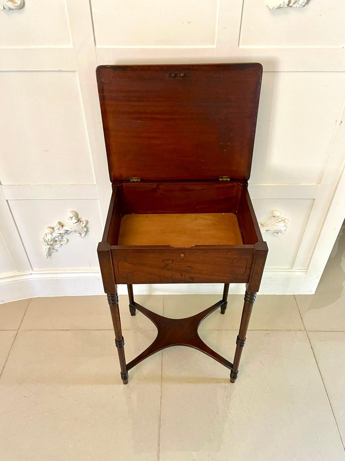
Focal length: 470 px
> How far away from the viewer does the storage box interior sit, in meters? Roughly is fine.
1.5
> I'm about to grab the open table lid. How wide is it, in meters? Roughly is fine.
0.4
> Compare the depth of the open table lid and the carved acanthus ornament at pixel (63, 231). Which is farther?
carved acanthus ornament
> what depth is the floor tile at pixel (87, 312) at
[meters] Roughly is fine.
1.8
